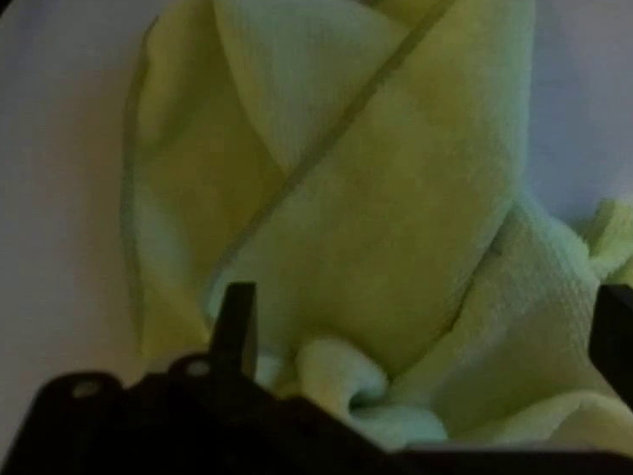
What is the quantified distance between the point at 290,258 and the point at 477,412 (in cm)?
8.7

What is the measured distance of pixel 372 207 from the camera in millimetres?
219

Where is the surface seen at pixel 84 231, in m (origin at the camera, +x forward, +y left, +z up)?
(0.249, 0.093, 0.002)

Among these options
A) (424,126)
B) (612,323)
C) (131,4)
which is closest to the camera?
(612,323)

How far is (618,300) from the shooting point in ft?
0.49

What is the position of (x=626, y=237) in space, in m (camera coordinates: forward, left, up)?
(0.238, -0.117, 0.000)

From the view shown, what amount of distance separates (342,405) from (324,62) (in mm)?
118

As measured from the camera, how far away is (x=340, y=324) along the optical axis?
9.15 inches

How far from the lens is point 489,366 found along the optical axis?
0.22 m

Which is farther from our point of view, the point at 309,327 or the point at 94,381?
the point at 309,327

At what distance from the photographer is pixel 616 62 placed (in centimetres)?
23.1

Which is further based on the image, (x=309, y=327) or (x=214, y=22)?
(x=309, y=327)

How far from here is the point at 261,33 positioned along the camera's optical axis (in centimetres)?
21.0

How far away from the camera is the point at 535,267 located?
0.20m

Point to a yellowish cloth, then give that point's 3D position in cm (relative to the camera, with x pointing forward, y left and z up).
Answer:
(425, 230), at (21.3, -3.7, 0.3)

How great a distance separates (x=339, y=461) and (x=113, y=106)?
0.19 metres

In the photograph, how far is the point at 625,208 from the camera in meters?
0.24

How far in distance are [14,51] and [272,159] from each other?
106 millimetres
